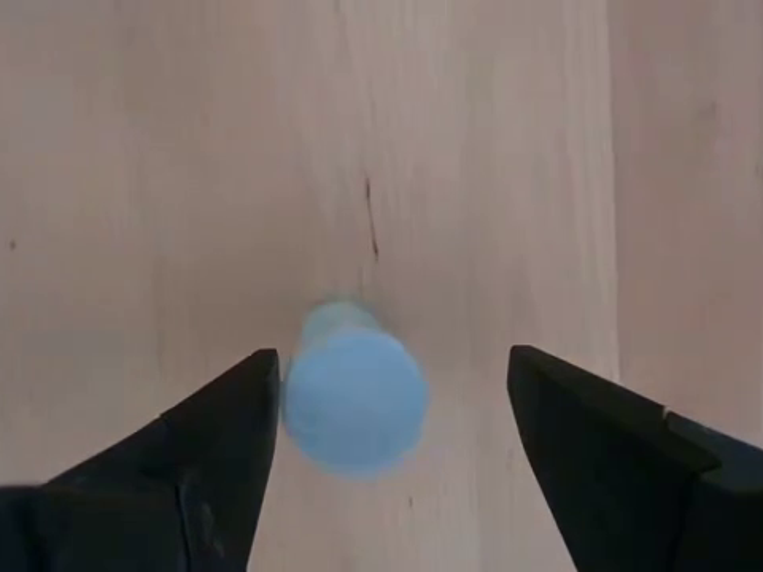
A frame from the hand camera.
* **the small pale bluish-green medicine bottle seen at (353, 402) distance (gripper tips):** 18 mm
